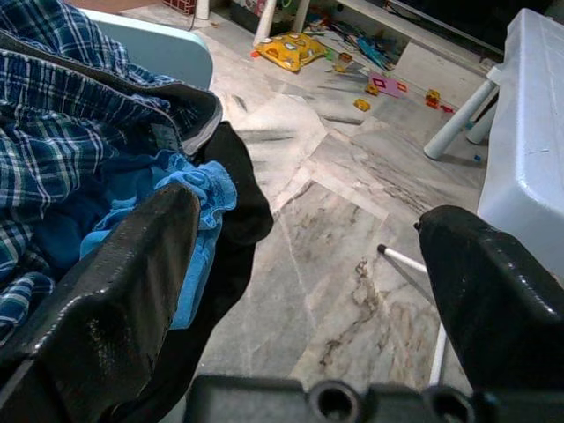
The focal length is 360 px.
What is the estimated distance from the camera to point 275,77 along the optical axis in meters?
1.622

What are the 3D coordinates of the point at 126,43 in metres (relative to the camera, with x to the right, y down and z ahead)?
(-0.172, -0.183, 0.391)

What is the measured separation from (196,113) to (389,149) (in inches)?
51.27

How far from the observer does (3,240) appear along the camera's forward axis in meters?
0.181

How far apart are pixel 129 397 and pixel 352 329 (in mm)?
924

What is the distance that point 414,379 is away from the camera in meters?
0.888

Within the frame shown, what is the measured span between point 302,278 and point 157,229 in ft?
3.055

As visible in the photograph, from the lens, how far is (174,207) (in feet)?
0.282

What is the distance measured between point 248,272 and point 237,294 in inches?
0.78

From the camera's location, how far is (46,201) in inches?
7.72

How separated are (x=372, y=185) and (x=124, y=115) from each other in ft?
3.816

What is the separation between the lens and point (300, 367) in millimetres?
831

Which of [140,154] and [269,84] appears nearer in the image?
[140,154]

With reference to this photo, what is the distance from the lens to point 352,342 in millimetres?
903

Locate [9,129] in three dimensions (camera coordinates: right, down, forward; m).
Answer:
(-0.150, -0.044, 0.195)

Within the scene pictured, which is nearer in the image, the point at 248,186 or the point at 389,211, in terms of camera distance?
the point at 248,186

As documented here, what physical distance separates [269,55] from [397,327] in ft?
4.322

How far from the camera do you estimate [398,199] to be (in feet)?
4.315

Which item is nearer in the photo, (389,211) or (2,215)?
(2,215)

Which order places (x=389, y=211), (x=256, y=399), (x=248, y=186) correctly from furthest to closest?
(x=389, y=211), (x=248, y=186), (x=256, y=399)

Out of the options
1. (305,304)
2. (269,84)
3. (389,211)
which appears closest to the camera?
(305,304)

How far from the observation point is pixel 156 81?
0.314 metres

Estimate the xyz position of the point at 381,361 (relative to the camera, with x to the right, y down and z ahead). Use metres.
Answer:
(0.247, 0.380, 0.892)
